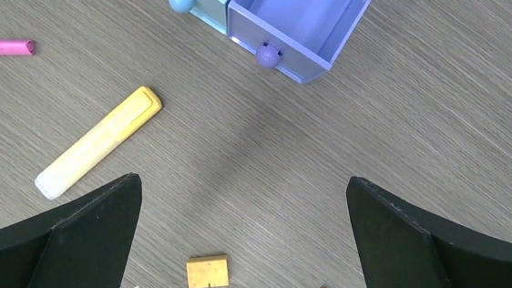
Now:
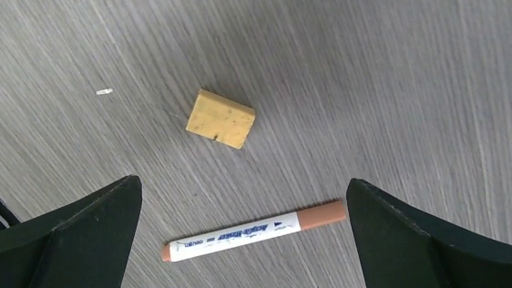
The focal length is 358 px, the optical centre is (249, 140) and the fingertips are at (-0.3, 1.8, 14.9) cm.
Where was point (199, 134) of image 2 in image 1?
out of view
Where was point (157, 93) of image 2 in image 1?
[164, 274]
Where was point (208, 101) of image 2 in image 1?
[192, 264]
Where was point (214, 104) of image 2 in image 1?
[197, 264]
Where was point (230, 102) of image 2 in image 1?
[207, 258]
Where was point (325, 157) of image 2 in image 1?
[292, 262]
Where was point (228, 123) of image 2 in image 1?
[212, 272]
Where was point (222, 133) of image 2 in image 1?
[212, 280]
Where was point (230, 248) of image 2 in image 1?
out of view
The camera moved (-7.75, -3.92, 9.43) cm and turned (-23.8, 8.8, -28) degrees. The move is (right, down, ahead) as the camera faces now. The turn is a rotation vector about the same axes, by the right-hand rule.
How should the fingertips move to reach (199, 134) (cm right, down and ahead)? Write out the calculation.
Match in image 1: out of view, so can't triangulate
Depth ≈ 19.2 cm
Right of the camera = (x - centre x) * depth / focal length = (199 - 249) * 19.2 / 358 = -2.7 cm
Down from the camera = (y - centre y) * depth / focal length = (134 - 140) * 19.2 / 358 = -0.3 cm
From the fingertips = (right, down, depth) - fingertips = (-2.7, -0.3, 19.2) - (-0.3, 1.8, 14.9) = (-2.4, -2.1, 4.3) cm
Would the fingertips close on that exact spot? no
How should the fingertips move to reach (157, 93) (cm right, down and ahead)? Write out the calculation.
Match in image 1: (164, 274)
Lens distortion: small
Without the rotation = (164, 274) rotated by (23.8, -8.8, 28) degrees = (90, 59)
Disparity in x = 90 - 157 = -67 px
Pixels from centre = 90 - 249 = -159 px
Depth = (focal length * move right - pixels from centre * move ahead) / disparity = (358 * (-7.75) - (-159) * 9.43) / (-67) = (-2774.5 - (-1499.37)) / (-67) = -1275.13 / (-67) = 19.0 cm
Right of the camera = (x - centre x) * depth / focal length = (157 - 249) * 19.0 / 358 = -4.9 cm
Down from the camera = (y - centre y) * depth / focal length = (93 - 140) * 19.0 / 358 = -2.5 cm
From the fingertips = (right, down, depth) - fingertips = (-4.9, -2.5, 19.0) - (-0.3, 1.8, 14.9) = (-4.6, -4.3, 4.1) cm
Would the fingertips close on that exact spot? no
